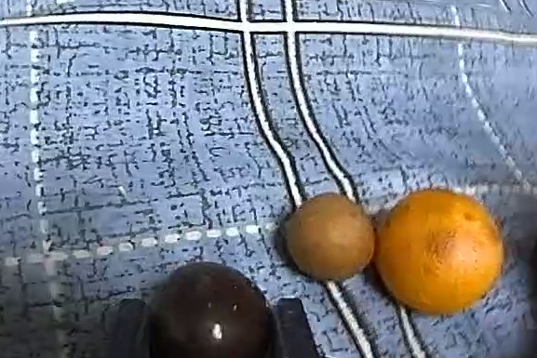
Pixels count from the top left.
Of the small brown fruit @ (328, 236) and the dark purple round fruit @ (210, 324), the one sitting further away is the small brown fruit.
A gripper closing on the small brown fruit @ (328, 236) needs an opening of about 0.022 m.
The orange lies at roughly 0.126 m from the camera.
